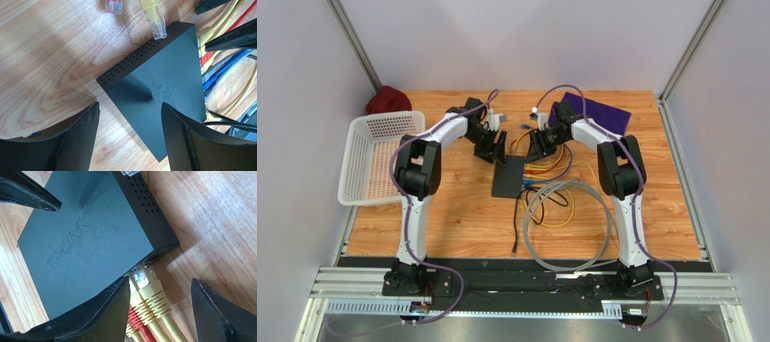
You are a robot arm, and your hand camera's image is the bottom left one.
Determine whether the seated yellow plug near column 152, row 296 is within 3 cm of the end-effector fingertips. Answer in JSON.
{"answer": true}
